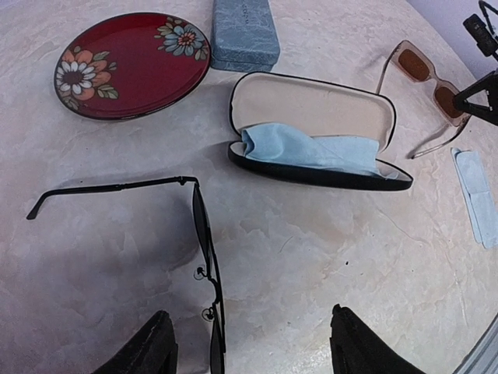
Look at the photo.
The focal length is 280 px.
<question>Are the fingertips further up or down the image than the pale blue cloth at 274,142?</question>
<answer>down</answer>
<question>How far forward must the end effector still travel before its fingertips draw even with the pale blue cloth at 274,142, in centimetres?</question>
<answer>around 14.8 cm</answer>
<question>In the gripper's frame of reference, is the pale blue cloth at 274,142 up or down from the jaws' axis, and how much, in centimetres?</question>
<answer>2.4 cm up</answer>
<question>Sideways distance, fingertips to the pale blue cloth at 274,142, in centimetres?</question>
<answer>1.9 cm right</answer>
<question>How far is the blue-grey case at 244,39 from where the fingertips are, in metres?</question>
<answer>around 0.248 m</answer>
